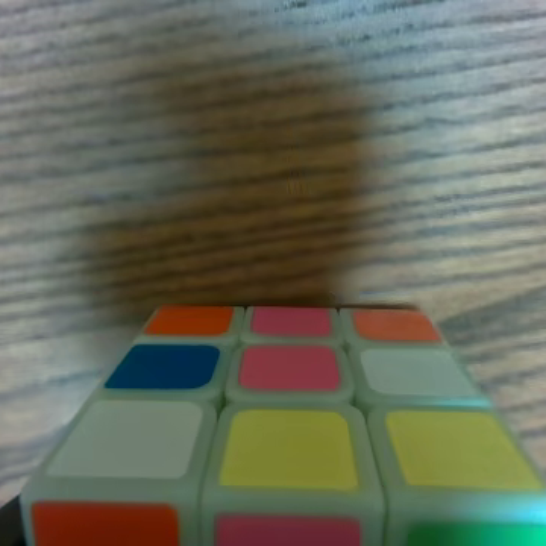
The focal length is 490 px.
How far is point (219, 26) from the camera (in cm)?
8.9
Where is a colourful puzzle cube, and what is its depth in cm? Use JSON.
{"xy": [298, 373], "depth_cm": 7.9}
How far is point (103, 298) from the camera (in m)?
0.10
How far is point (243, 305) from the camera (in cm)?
10.5
